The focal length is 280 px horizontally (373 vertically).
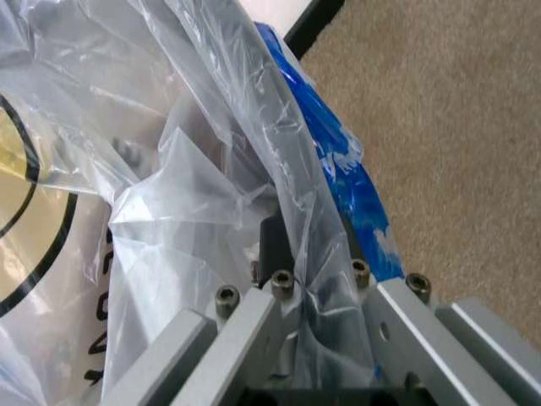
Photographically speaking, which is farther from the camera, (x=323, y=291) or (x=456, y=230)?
(x=456, y=230)

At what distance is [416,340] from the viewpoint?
0.07 m

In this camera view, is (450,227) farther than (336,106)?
No

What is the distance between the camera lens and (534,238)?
28.0cm

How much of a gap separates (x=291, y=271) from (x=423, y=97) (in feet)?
1.19

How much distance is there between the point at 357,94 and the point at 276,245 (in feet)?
1.22

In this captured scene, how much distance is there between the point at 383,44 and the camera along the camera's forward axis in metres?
0.41

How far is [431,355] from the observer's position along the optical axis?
0.06 metres

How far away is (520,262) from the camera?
0.28 m

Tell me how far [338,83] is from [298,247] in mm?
393

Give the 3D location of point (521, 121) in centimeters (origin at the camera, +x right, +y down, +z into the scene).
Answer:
(28.6, -7.0, 30.7)

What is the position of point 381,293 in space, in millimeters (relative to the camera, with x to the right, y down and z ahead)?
(33, 19, 80)

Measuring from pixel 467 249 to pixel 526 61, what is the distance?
7.00 inches

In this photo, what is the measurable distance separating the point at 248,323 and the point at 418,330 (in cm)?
4.3

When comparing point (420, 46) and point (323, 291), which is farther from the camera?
point (420, 46)

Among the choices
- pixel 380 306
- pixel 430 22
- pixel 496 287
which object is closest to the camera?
pixel 380 306

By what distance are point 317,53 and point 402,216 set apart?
254 mm

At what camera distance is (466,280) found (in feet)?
0.99

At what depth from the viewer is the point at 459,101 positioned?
1.133 feet

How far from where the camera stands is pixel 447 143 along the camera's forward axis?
0.34 meters

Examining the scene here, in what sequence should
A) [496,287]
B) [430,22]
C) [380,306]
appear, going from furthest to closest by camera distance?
[430,22] → [496,287] → [380,306]

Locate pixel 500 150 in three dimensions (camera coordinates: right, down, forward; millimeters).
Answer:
(268, -46, 312)

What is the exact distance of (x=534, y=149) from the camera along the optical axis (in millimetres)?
296
